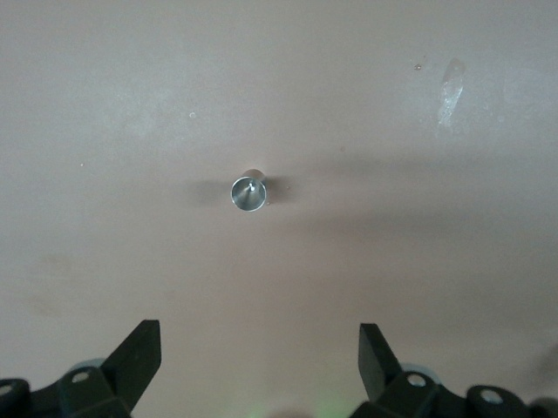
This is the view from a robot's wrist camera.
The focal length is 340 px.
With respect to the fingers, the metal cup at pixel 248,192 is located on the left.
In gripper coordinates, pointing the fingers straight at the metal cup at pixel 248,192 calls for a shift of 4 cm to the left and 6 cm up.
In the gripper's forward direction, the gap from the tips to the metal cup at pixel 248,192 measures 32 cm.
